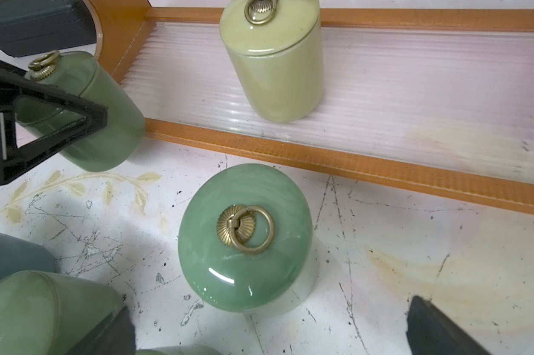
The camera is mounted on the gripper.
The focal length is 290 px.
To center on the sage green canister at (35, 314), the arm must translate left.
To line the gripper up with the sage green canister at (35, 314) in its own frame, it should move 14.2 cm left and 6.9 cm down.
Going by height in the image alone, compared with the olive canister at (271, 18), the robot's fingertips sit lower.
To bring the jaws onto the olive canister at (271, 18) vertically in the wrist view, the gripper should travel 8.0 cm up.
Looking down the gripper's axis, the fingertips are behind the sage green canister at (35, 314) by 5.1 cm.
